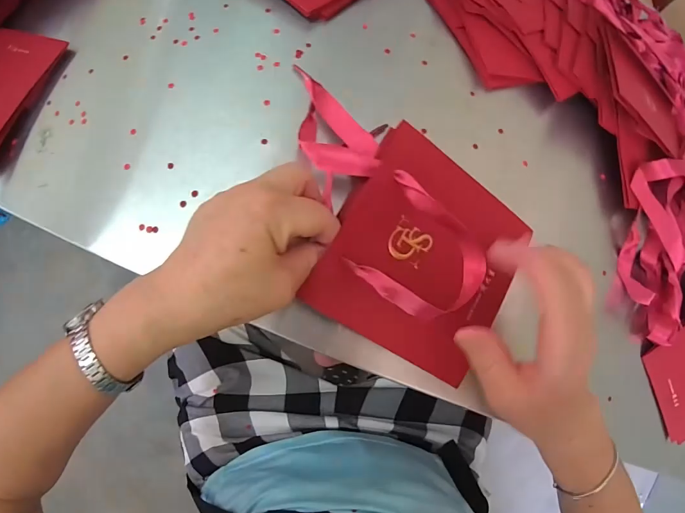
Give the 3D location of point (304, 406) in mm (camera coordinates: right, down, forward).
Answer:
(-44, 175, 437)

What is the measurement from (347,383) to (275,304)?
292 millimetres

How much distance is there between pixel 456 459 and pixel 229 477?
25.4 cm

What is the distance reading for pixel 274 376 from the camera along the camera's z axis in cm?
44.8

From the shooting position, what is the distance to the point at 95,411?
0.604 ft

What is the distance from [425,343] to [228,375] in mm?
267

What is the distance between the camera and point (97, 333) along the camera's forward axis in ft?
0.57

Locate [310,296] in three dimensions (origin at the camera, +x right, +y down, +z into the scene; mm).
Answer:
(-21, 26, 255)

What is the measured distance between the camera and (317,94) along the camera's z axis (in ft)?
0.94

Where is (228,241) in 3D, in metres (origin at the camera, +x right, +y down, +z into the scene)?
(-0.058, -0.009, 0.194)

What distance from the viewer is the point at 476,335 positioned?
20.5 centimetres

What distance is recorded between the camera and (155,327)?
18.3 centimetres

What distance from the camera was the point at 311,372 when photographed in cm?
46.9

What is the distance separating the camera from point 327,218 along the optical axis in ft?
0.77

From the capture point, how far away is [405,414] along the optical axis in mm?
445
